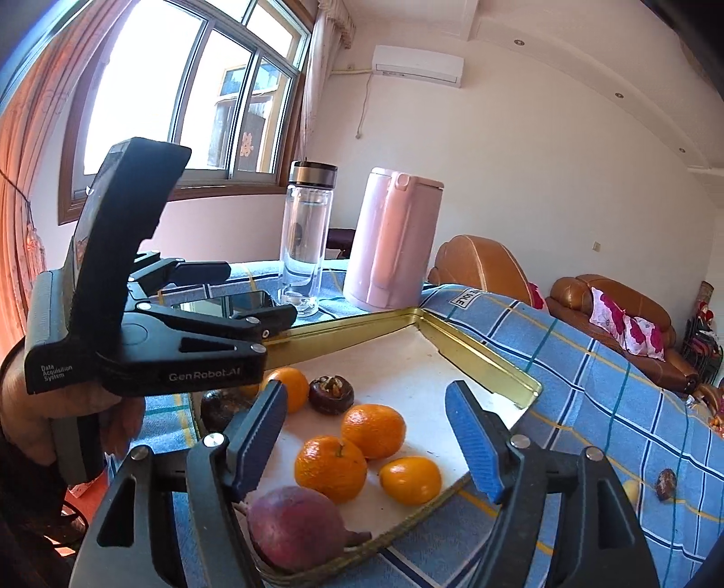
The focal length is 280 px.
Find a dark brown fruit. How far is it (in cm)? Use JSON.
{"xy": [330, 392], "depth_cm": 22.6}
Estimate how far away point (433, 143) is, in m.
2.06
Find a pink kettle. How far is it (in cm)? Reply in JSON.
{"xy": [401, 205], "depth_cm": 32.9}
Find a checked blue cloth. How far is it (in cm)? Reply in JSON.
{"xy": [597, 399], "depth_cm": 26.7}
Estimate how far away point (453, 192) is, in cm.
220.3
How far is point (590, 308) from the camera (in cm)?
180.7
